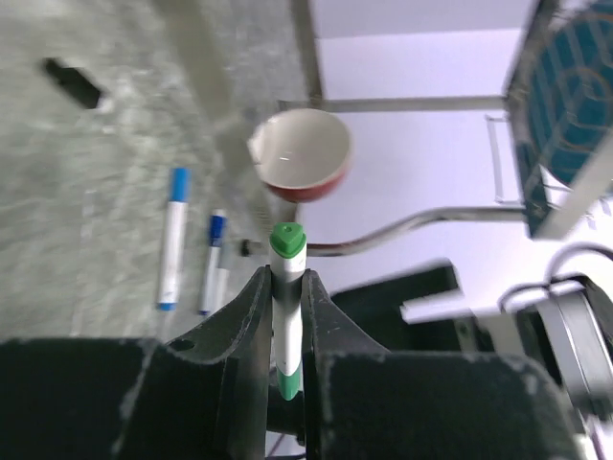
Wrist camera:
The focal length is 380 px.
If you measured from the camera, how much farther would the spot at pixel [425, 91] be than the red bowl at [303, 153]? 39.7 cm
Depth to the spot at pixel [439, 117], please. 82.8 cm
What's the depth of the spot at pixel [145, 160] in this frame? 28.8 cm
